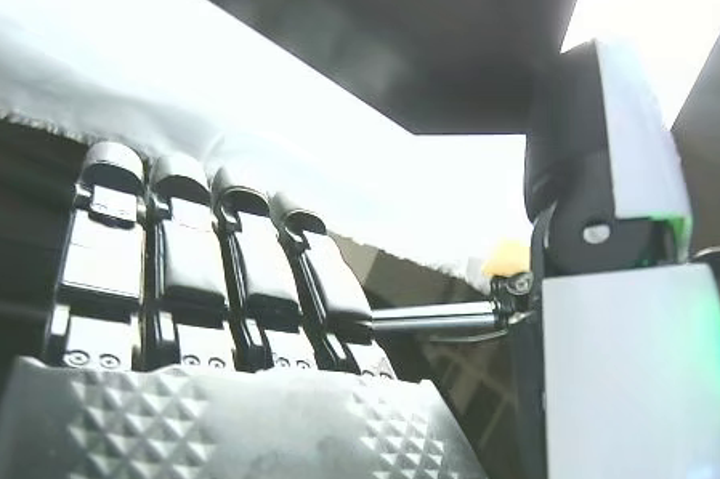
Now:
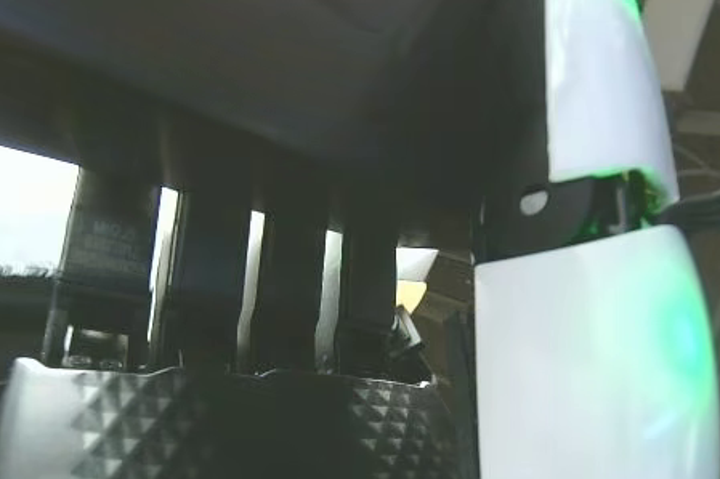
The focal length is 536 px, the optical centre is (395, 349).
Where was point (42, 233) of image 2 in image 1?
[261, 161]
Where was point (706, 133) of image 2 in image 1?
out of view
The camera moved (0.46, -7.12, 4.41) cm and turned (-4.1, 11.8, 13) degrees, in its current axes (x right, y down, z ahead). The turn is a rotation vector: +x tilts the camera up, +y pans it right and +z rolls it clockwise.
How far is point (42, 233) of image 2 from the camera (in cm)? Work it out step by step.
In image 1: (261, 161)
Lens distortion: small
With the camera's turn undone = (261, 161) rotated by (4.1, -11.8, -13) degrees = (81, 151)
Shift in y = 151 − 233 = -82 px
Pixels from centre = 151 − 349 = -198 px
Depth = (focal length × move down − pixels from centre × move ahead) ÷ shift = (536 × (-7.12) − (-198) × 4.41) ÷ (-82) = (-3816.32 − (-873.18)) ÷ (-82) = -2943.14 ÷ (-82) = 35.9 cm
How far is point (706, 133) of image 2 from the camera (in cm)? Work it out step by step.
In image 1: out of view, so can't triangulate
Estimated depth ≈ 175.3 cm
